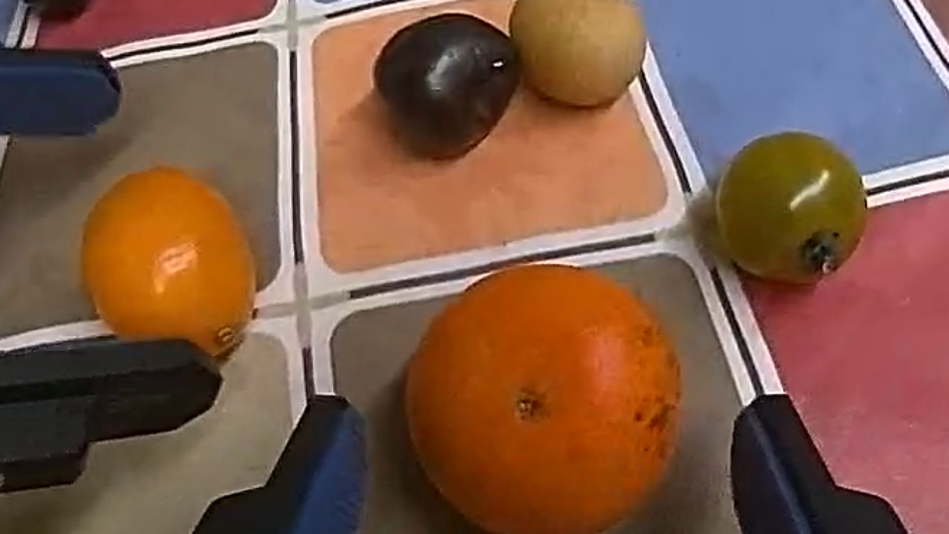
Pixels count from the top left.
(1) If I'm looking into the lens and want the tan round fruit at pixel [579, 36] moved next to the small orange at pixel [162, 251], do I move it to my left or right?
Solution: right
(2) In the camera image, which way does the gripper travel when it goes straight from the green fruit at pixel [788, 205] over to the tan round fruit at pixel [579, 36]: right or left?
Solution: left
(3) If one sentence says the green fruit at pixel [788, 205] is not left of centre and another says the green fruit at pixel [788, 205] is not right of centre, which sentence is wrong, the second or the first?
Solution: the second
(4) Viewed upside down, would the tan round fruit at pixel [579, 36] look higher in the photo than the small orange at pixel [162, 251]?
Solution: no
